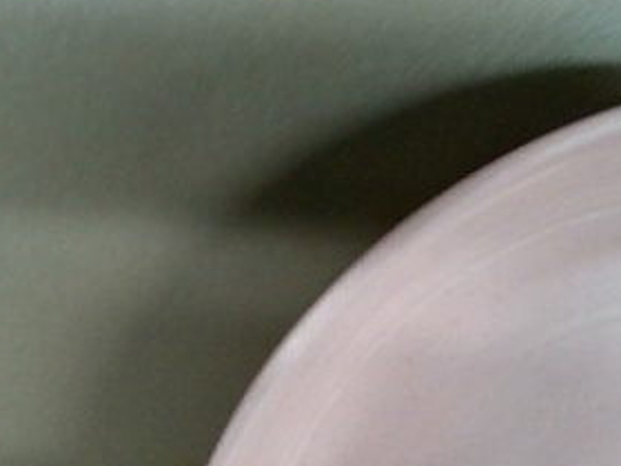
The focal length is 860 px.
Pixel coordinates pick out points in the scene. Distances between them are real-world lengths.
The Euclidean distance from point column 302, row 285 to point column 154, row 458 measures 4.4 centimeters.
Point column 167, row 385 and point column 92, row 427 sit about 1.6 centimeters from each other.
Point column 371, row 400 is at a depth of 16.0 centimeters.
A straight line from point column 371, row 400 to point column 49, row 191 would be 6.9 centimeters long.
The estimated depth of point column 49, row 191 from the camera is 14.3 centimeters.
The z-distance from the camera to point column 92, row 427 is 15.4 centimeters.
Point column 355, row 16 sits 14.4 centimeters from the camera.
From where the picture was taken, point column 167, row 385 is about 15.4 centimeters away.
